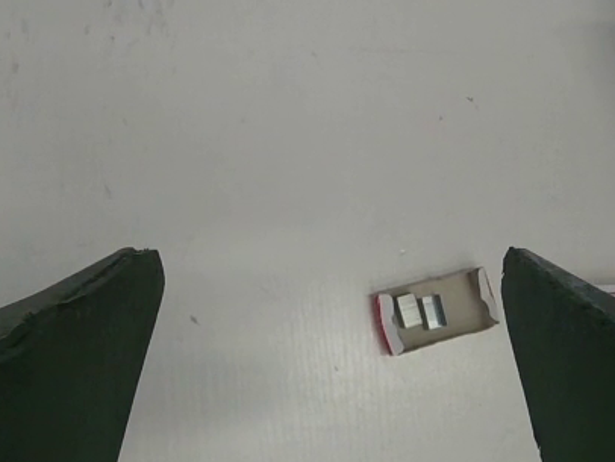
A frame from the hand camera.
Compare the depth of pixel (603, 176) and pixel (352, 420); which is closer to the camera?
pixel (352, 420)

Could you estimate how far pixel (123, 117) is from the camera, in inches? Number only.
14.2

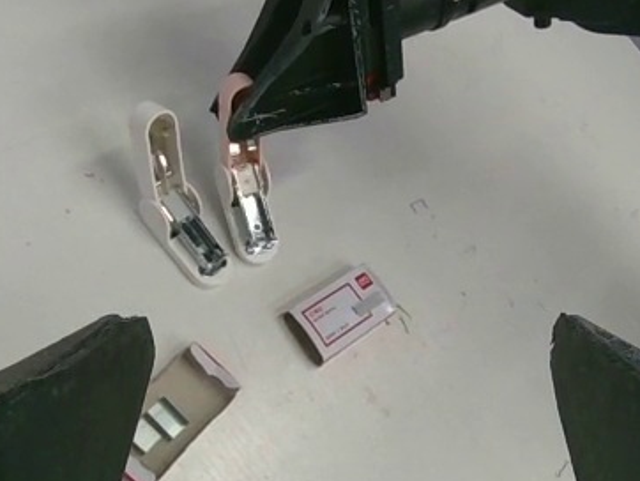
Compare the depth of pixel (373, 297) and pixel (556, 250); which is closer to the camera?
pixel (373, 297)

Could you estimate how far pixel (464, 262) is from the camera, in inches? Number only.
20.2

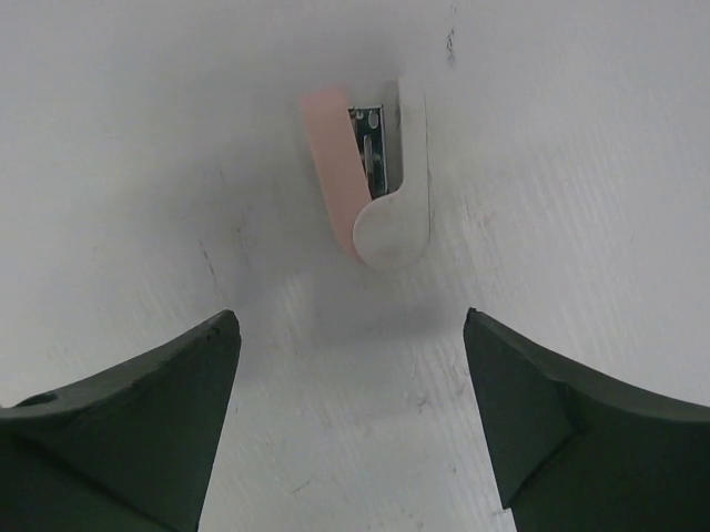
Compare the depth of pixel (301, 416) and pixel (422, 106); which is closer to the camera?
pixel (422, 106)

Could you estimate how far pixel (61, 156) is from the camera, in inches? Number only.
6.6

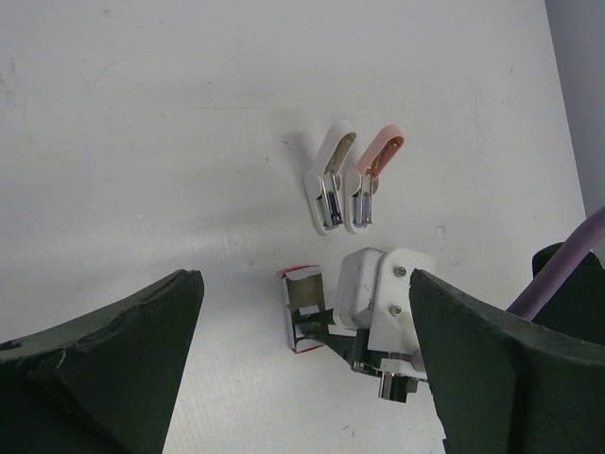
Compare the depth of pixel (520, 51) and pixel (400, 289); which is closer to the camera?
pixel (400, 289)

Could you estimate how far pixel (478, 154) is from the camera, in inches? Number only.
20.5

